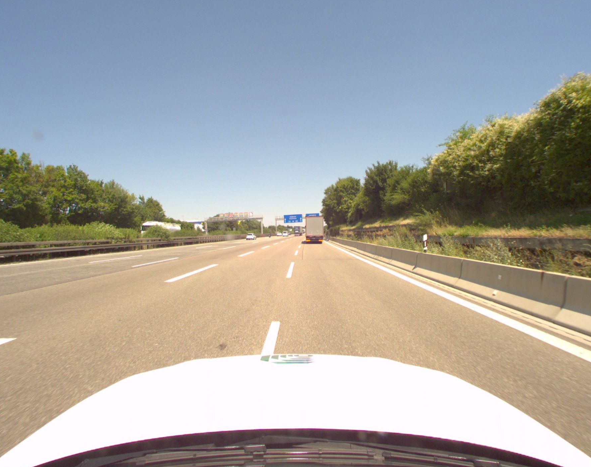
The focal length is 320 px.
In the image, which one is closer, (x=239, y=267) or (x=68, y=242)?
(x=239, y=267)

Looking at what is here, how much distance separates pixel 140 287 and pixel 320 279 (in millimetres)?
5723

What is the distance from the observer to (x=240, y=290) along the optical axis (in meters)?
8.91

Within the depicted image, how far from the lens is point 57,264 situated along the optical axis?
1680 centimetres

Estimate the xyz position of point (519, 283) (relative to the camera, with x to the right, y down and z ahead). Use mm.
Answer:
(4536, 993, 6787)

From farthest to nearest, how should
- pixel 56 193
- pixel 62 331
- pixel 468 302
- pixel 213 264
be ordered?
pixel 56 193 → pixel 213 264 → pixel 468 302 → pixel 62 331

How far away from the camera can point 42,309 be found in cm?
671

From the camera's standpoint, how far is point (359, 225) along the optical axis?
38850mm

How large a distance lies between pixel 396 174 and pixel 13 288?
80.0 feet

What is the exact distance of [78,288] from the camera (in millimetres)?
9392

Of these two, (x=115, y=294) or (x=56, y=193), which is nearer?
(x=115, y=294)

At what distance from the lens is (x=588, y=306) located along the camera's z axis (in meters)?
5.21

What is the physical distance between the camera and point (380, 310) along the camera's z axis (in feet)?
21.7

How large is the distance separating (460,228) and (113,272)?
1480 cm

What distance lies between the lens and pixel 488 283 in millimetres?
7841

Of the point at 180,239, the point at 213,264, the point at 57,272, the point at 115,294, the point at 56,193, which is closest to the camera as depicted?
the point at 115,294

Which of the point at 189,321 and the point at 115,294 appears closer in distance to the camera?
the point at 189,321

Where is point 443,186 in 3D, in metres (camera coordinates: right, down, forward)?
(7.71, -2.46, 17.36)

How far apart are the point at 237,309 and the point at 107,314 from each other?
8.29ft

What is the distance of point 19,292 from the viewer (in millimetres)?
8732

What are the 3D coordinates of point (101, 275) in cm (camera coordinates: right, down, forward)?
(-752, 161, 1221)

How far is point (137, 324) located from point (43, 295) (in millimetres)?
4798

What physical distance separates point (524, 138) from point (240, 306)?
10.5 metres
